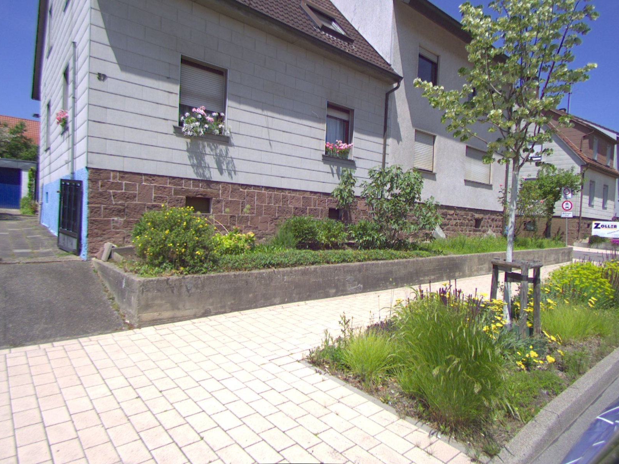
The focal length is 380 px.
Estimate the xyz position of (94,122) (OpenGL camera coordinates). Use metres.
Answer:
(-3.77, 1.84, -6.62)

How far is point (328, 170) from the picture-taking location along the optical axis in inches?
405

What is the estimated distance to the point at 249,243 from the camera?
7.98 meters

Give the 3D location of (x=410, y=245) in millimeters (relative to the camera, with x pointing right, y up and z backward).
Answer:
(2577, -325, -9880)

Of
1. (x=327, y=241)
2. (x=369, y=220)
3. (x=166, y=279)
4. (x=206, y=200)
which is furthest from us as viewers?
(x=369, y=220)

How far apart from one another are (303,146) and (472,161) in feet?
28.0

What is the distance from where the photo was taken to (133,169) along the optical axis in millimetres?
7077

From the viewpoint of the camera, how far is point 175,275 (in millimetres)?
5032

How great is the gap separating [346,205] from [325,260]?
13.7 feet

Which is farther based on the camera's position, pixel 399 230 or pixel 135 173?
pixel 399 230

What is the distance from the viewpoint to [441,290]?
7.76 metres

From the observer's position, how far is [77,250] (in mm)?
7132

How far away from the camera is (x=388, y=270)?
7789mm

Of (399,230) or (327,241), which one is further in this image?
(399,230)

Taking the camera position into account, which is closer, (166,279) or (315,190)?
(166,279)

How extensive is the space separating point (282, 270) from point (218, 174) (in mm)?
3195

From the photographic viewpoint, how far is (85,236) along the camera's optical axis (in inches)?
264

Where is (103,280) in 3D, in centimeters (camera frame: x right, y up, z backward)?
(-324, -74, -599)

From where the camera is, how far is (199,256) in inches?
210

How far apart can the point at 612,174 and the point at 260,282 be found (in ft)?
104

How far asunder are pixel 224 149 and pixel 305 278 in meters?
3.58

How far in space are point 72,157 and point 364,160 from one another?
7.29 meters

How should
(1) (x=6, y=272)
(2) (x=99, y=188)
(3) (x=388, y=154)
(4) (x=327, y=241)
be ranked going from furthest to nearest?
(3) (x=388, y=154), (4) (x=327, y=241), (2) (x=99, y=188), (1) (x=6, y=272)
